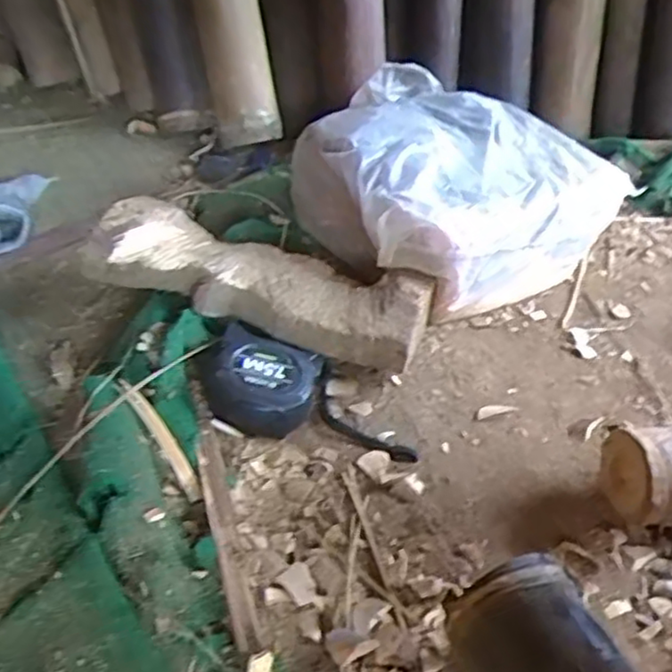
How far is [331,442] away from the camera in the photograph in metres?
0.526

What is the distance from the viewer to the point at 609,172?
0.721 m

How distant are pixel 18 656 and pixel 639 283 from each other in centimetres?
66.9

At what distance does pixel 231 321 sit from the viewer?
574 millimetres

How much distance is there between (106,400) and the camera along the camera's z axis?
49.3 centimetres

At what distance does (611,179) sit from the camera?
0.723 meters

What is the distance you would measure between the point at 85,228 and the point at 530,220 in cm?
44.4

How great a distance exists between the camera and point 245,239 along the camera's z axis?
663 millimetres

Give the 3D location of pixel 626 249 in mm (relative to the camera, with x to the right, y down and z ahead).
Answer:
(337, -100, 799)

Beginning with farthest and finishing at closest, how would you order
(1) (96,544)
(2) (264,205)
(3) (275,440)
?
(2) (264,205), (3) (275,440), (1) (96,544)

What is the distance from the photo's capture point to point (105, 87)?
0.914 meters

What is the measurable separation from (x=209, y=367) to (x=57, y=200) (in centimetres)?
34.3

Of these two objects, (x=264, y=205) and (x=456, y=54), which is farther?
(x=456, y=54)

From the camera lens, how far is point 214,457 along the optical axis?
49.0 cm

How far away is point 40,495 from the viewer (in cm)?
44.3

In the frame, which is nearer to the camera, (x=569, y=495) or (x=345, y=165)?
(x=569, y=495)

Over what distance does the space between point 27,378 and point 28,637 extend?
0.231 metres

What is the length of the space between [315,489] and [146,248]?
25.3 cm

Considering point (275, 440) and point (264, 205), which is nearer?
point (275, 440)

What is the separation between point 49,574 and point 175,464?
0.106 metres

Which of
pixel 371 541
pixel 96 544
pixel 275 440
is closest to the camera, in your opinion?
pixel 96 544

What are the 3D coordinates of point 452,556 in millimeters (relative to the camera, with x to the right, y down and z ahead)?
(77, 146, 454)

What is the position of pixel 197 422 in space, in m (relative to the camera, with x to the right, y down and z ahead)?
(-0.102, 0.064, 0.505)
